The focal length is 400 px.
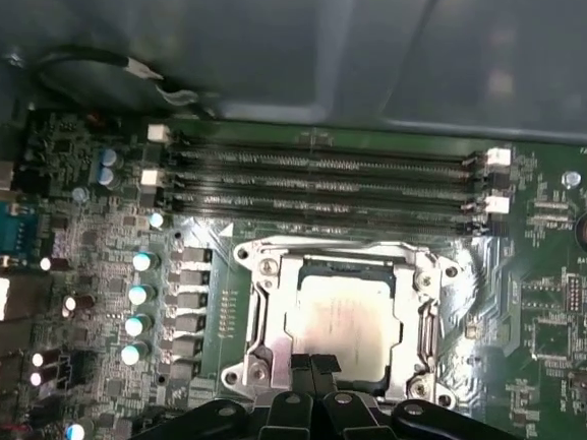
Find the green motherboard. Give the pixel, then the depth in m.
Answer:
(84, 274), 0.191 m

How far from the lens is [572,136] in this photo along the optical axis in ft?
0.604

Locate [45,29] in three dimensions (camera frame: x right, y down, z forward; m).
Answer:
(-0.083, -0.063, 0.131)

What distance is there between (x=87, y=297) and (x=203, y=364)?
2.48 inches

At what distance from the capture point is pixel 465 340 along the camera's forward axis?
182mm

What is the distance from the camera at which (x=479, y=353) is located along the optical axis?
181mm

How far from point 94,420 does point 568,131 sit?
0.253 metres

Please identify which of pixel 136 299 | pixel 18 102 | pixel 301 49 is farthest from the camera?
pixel 136 299

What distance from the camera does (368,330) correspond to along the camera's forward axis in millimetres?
176

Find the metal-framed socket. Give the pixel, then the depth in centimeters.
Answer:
(268, 320), 18.1 centimeters

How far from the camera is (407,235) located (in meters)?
0.187

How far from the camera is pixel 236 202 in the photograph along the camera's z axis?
19.1cm

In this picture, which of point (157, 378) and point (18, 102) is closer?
point (18, 102)

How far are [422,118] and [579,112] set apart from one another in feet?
0.194

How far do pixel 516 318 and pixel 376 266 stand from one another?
0.221 ft

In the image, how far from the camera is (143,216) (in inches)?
7.53

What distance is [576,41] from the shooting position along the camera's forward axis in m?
0.114

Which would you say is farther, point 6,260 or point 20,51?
point 6,260

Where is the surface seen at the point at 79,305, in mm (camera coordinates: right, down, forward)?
(-97, 39, 180)
